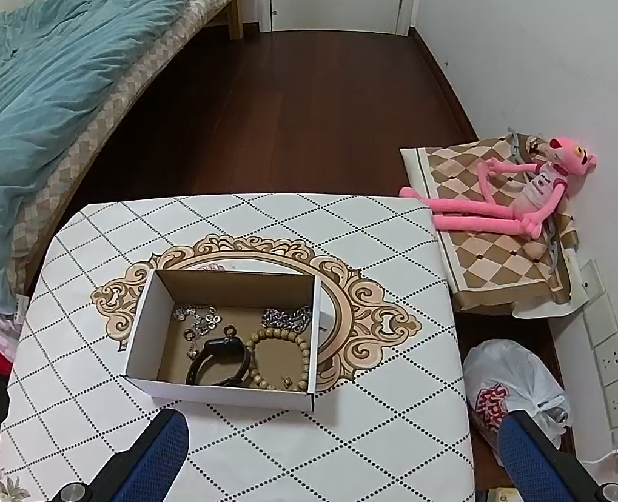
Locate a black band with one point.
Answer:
(218, 362)

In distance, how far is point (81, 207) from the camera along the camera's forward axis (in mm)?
1159

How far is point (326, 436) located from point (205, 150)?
3.894 feet

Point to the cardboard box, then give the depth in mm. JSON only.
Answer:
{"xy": [223, 395], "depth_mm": 315}

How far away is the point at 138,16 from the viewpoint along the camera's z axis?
0.875m

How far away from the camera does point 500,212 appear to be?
30.73 inches

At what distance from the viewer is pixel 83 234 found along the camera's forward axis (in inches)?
19.68

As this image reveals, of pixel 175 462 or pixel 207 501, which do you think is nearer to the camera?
pixel 175 462

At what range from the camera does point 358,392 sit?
1.167 feet

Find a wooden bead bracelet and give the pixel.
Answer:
(284,358)

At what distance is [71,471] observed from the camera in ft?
0.974

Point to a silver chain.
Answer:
(287, 316)

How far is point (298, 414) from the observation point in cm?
34.4

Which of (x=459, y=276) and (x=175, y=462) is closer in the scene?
(x=175, y=462)

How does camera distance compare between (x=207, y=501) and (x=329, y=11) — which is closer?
(x=207, y=501)

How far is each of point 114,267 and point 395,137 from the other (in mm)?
1146

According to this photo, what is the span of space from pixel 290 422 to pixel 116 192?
1.146 metres

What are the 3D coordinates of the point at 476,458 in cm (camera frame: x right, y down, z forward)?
(35.6, 43.5, 65.3)

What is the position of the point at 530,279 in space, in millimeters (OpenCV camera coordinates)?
(461, 46, 685)

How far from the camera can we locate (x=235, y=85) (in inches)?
63.47

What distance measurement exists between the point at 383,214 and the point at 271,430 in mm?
313
